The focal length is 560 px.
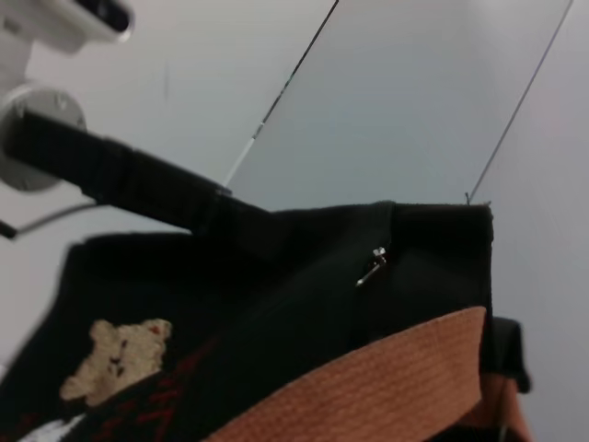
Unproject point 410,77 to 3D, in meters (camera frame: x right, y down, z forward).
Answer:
(0.155, -0.203, 0.786)

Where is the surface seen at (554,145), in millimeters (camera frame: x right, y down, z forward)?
(281, -85, 622)

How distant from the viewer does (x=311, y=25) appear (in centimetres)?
92.9

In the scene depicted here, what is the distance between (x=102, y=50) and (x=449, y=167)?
464 mm

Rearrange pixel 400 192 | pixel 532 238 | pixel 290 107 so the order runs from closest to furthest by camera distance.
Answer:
pixel 532 238, pixel 400 192, pixel 290 107

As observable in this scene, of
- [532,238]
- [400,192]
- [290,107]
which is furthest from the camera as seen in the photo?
[290,107]

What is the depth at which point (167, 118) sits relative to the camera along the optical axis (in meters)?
0.807

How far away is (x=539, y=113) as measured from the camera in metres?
0.651

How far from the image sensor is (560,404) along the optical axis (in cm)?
49.2

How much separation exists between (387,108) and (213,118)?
26.6 cm

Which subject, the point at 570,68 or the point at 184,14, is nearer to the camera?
the point at 570,68

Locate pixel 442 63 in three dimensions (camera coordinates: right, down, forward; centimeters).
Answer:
(19.4, -21.8, 76.8)

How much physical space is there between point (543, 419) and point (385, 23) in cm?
61.8

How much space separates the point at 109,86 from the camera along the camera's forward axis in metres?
0.742

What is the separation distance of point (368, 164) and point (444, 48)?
200 mm

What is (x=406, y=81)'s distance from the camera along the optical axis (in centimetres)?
78.7

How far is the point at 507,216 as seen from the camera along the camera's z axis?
23.90 inches

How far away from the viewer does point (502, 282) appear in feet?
1.880

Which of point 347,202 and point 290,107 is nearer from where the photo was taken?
point 347,202

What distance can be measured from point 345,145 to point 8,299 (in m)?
0.497

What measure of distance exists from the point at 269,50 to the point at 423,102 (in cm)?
27.9

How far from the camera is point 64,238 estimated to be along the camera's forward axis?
0.763m
